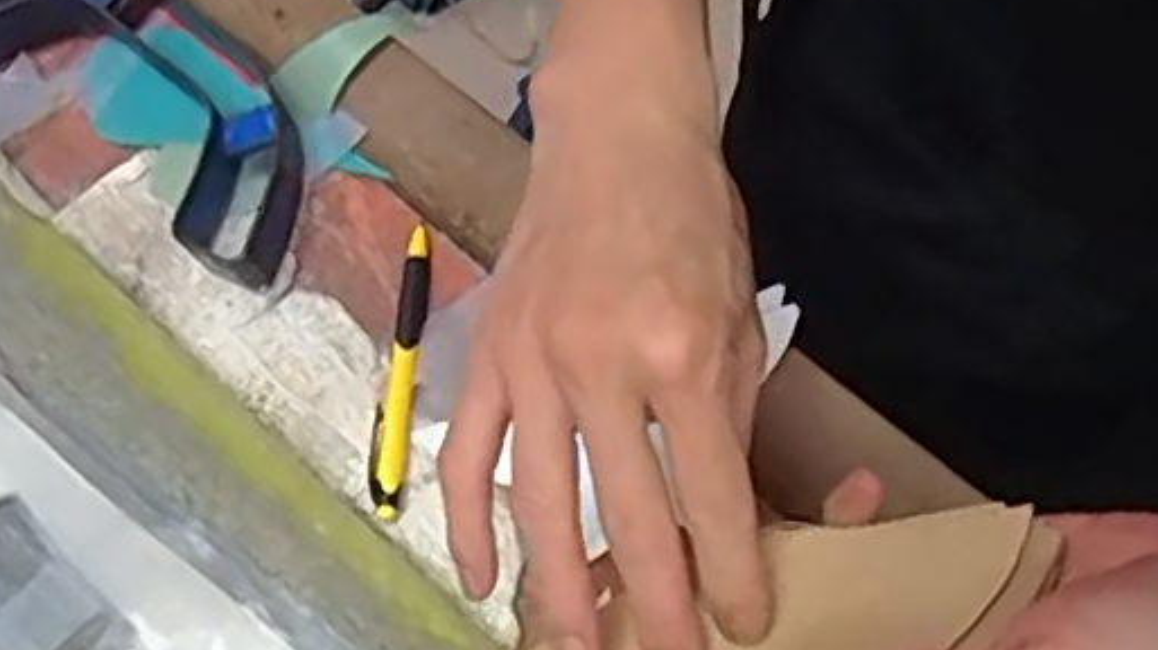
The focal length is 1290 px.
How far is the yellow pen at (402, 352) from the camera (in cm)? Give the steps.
Opposite edges: (421, 221), (381, 522)
Real span across the line of sight: about 12.8 cm
Span in the image = sqrt((421 - 381)^2 + (522 - 221)^2) = 304 px
Depth = focal length * real span / span in the image = 1290 * 12.8 / 304 = 54.3 cm
